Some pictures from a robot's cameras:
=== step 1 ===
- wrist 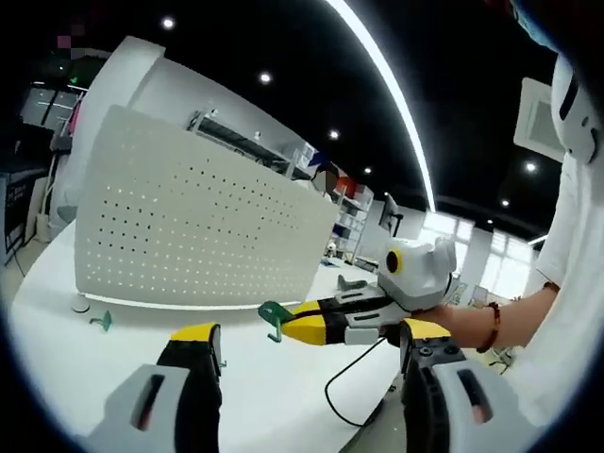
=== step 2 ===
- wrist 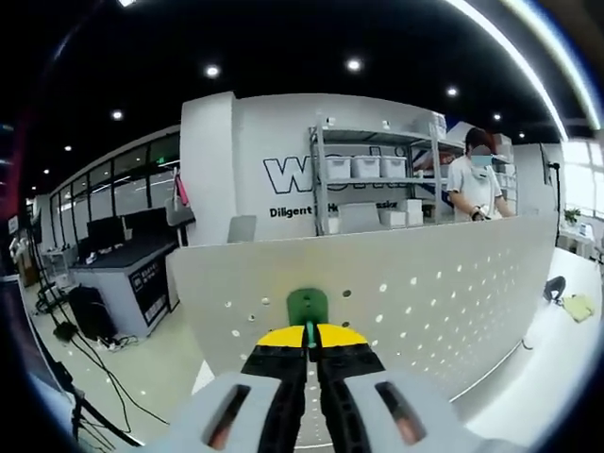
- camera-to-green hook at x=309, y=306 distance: 0.4 ft
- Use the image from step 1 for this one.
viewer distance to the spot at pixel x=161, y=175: 0.9 ft
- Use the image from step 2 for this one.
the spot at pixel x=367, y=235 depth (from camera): 0.4 ft
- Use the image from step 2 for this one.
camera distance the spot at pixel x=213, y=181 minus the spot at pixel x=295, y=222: -1.6 ft
